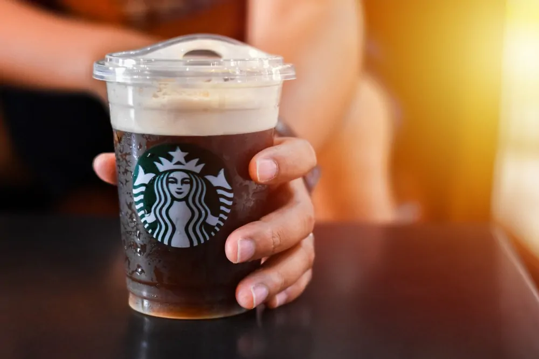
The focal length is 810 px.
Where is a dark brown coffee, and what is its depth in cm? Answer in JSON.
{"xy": [187, 218], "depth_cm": 40.9}
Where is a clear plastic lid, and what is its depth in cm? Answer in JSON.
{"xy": [194, 63], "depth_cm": 40.2}
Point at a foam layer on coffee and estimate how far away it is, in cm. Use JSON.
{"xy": [193, 108], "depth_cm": 40.0}
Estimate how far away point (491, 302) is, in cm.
46.0
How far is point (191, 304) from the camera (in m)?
0.425
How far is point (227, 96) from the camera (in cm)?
40.6
